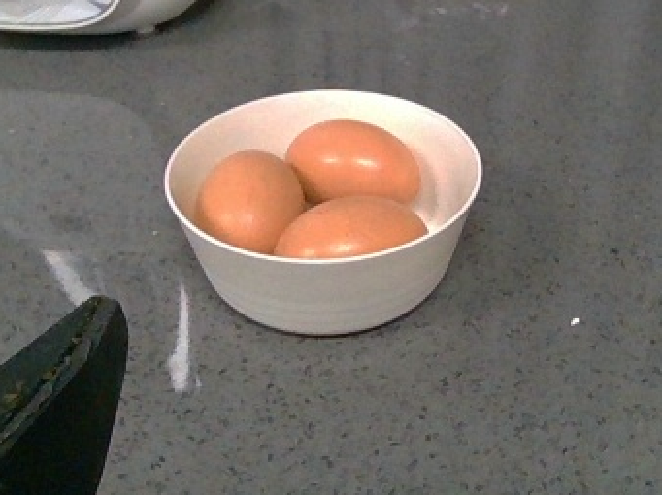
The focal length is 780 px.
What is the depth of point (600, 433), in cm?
24.3
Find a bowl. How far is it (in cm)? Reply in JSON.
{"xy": [297, 296], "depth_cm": 25.8}
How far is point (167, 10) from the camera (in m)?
0.51
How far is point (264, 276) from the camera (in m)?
0.25
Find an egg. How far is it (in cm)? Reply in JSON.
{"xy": [342, 228], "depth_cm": 26.5}
